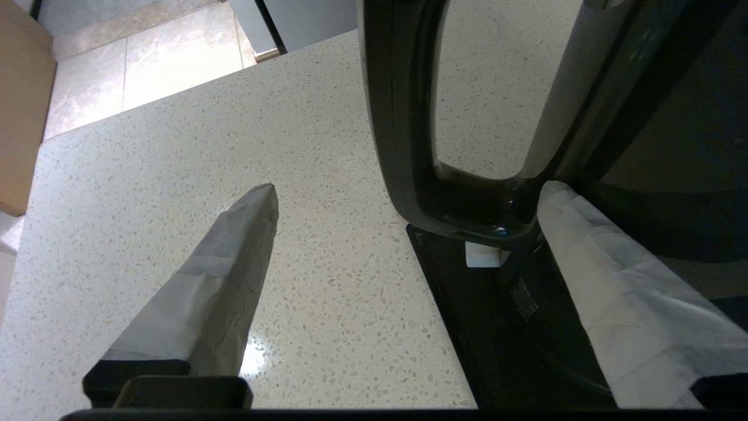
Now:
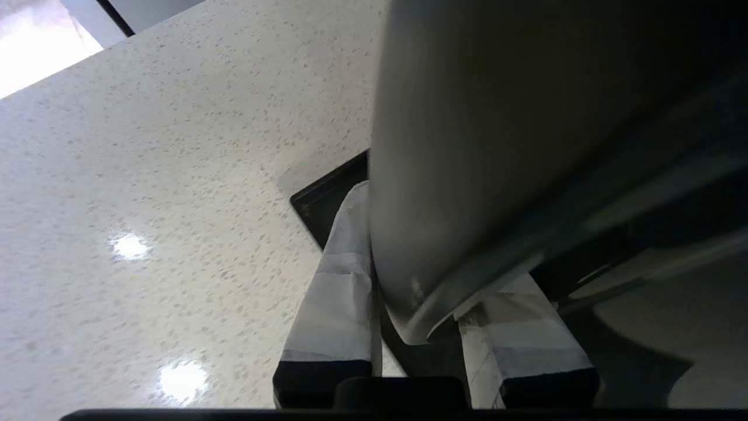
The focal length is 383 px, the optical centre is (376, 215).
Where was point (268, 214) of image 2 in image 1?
[381, 234]
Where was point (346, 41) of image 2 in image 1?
[487, 82]
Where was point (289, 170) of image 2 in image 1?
hidden
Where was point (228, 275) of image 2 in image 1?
[334, 283]
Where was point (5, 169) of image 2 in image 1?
[177, 147]
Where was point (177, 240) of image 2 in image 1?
[297, 239]
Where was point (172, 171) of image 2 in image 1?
[305, 176]
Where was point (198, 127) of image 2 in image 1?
[335, 141]
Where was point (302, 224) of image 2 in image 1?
[412, 251]
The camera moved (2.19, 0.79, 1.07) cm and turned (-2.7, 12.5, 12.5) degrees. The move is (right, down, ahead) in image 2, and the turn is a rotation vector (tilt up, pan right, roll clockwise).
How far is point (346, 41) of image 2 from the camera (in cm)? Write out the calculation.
Same point in image 1: (487, 82)
Lens distortion: small
With the camera's turn undone = (487, 82) rotated by (2.7, -12.5, -12.5) degrees = (370, 54)
Shift in x = 370 - 346 = 24 px
Pixels from centre = 370 - 376 = -6 px
Depth = (focal length × move right - pixels from centre × move ahead) / shift = (383 × 2.19 - (-6) × 1.07) / 24 = (838.77 - (-6.42)) / 24 = 845.19 / 24 = 35.2 cm
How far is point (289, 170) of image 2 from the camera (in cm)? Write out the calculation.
Same point in image 1: hidden, so can't triangulate
Depth by eye ≈ 30.0 cm
